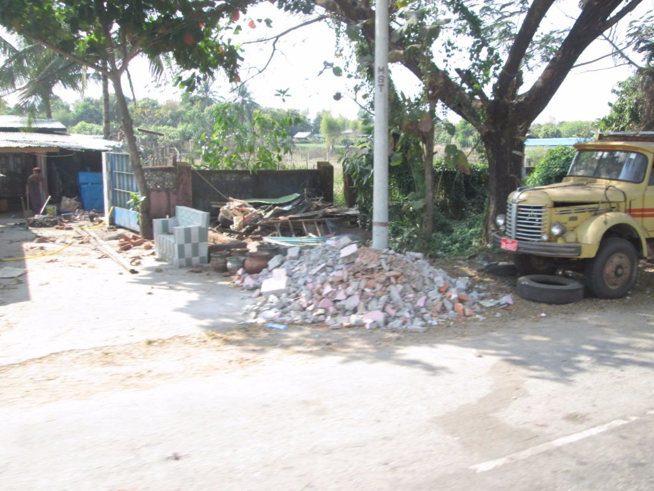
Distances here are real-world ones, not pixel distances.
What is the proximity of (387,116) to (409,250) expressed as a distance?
293 cm

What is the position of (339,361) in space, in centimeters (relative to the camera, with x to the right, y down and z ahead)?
(13, 125, 651)

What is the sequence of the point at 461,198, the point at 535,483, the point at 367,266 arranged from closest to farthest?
the point at 535,483, the point at 367,266, the point at 461,198

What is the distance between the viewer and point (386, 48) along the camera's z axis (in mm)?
9256

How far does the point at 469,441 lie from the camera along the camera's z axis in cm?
449

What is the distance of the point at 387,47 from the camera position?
926 cm

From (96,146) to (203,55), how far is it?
10.1 meters

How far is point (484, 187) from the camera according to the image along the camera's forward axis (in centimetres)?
1724

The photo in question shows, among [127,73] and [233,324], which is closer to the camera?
[233,324]

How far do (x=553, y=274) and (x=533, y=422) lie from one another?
5858mm

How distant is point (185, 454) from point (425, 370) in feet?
8.94

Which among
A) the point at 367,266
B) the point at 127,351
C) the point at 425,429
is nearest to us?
the point at 425,429

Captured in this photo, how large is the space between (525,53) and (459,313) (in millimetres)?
6280

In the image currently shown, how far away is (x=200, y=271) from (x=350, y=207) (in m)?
7.78

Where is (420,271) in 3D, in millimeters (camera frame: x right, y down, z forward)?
(1395, 389, 8925)

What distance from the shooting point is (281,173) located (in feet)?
58.9

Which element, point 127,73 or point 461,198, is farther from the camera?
point 461,198

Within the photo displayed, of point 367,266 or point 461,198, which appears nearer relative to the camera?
point 367,266

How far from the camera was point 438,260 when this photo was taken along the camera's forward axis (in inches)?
449

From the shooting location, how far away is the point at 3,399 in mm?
5442

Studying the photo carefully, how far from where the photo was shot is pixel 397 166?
17.4 meters

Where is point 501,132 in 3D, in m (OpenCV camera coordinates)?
(3.46, -2.24, 11.85)

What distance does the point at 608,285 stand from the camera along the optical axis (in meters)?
8.89
